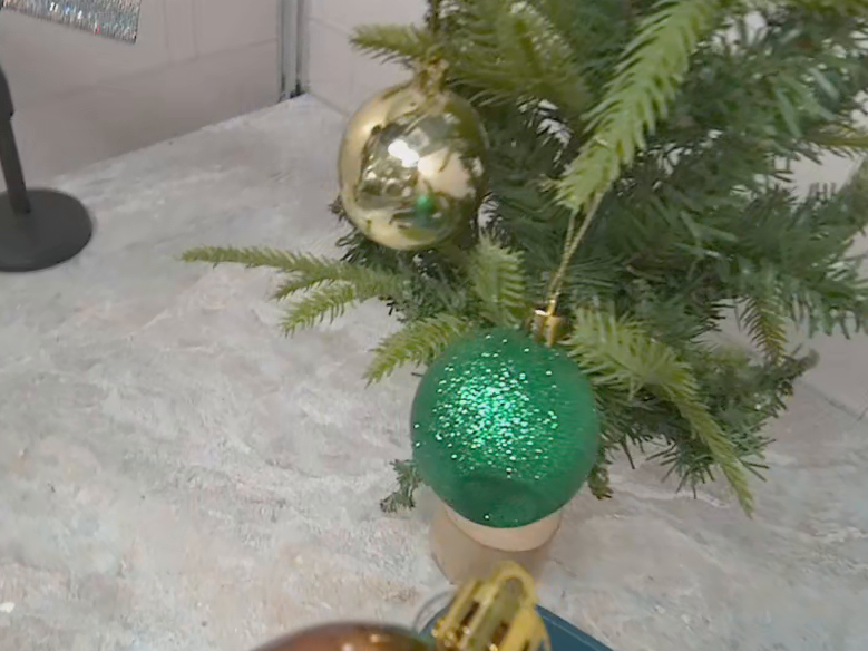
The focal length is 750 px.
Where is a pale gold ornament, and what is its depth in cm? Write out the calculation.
Location: (416, 142)
Edges: (339, 165), (485, 165)
Span in pixels = 485 − 339 = 146 px
Physical span ≈ 5.3 cm
Distance from the camera = focal length × physical span / span in pixels = 750 × 5.3 / 146 = 27.2 cm
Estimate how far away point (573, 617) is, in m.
0.457
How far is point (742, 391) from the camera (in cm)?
28.8
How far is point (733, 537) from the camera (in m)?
0.503
